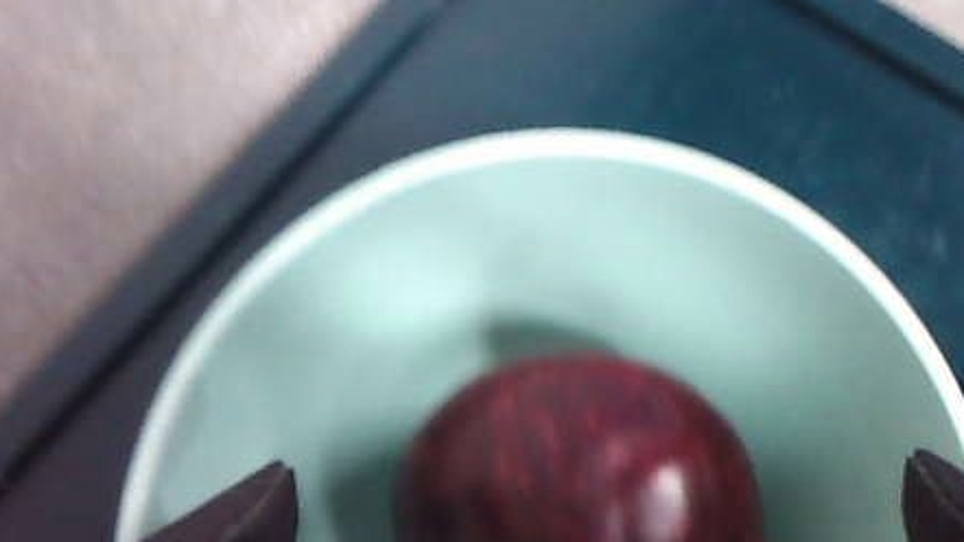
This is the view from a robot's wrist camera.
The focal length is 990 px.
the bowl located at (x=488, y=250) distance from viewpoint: 0.178 m
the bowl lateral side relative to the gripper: left
